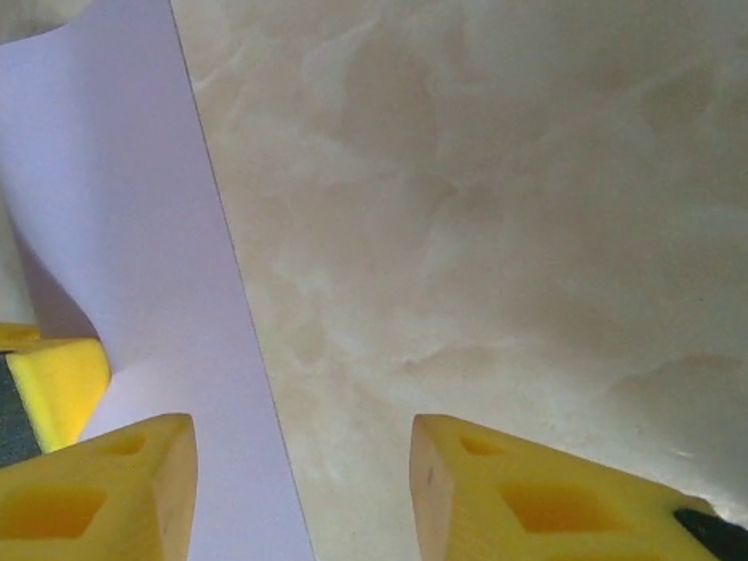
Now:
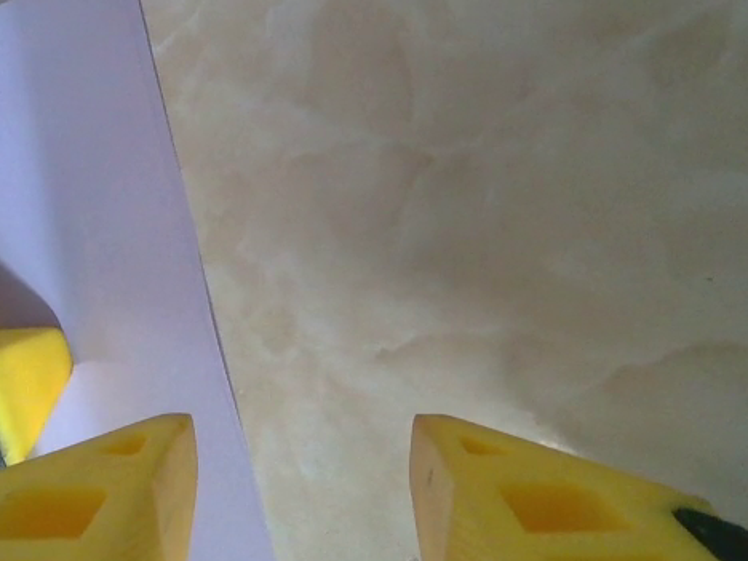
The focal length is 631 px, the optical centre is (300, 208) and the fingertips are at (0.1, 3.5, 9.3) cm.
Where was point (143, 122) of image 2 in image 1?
[183, 149]
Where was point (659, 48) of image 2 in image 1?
[653, 98]
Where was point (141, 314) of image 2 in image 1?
[180, 326]
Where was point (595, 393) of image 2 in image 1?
[600, 401]
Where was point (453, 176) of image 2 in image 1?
[472, 205]
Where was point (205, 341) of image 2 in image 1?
[245, 352]
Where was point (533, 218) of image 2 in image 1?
[544, 243]
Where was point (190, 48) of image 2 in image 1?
[231, 85]
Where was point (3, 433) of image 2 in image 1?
[44, 432]
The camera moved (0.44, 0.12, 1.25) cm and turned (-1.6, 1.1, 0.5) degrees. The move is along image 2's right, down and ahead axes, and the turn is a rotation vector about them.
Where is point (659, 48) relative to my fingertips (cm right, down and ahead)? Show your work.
In image 1: (653, 98)
Lens distortion: small
Corrected for the turn = (653, 98) rotated by (1.6, -1.1, -0.5) degrees = (638, 78)
Shift in y = 78 - 48 = 30 px
Pixels from centre = 78 - 208 = -130 px
Depth = (focal length * move down - pixels from centre * move ahead) / shift = (631 * 0.12 - (-130) * 1.25) / 30 = (75.72 - (-162.5)) / 30 = 238.22 / 30 = 7.9 cm
Right of the camera = (x - centre x) * depth / focal length = (659 - 300) * 7.9 / 631 = 4.5 cm
Down from the camera = (y - centre y) * depth / focal length = (48 - 208) * 7.9 / 631 = -2.0 cm
From the fingertips = (right, down, depth) - fingertips = (4.5, -2.0, 7.9) - (0.1, 3.5, 9.3) = (4.4, -5.5, -1.4) cm
Would the fingertips close on that exact spot? no
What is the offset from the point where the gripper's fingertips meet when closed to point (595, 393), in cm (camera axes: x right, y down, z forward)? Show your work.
In image 1: (600, 401)
Lens distortion: small
Corrected for the turn = (600, 401) rotated by (1.6, -1.1, -0.5) degrees = (585, 378)
Shift in y = 378 - 393 = -15 px
Pixels from centre = 378 - 208 = 170 px
Depth = (focal length * move down - pixels from centre * move ahead) / shift = (631 * 0.12 - 170 * 1.25) / (-15) = (75.72 - 212.5) / (-15) = -136.78 / (-15) = 9.1 cm
Right of the camera = (x - centre x) * depth / focal length = (595 - 300) * 9.1 / 631 = 4.3 cm
Down from the camera = (y - centre y) * depth / focal length = (393 - 208) * 9.1 / 631 = 2.7 cm
From the fingertips = (right, down, depth) - fingertips = (4.3, 2.7, 9.1) - (0.1, 3.5, 9.3) = (4.2, -0.8, -0.2) cm
Would the fingertips close on that exact spot? maybe
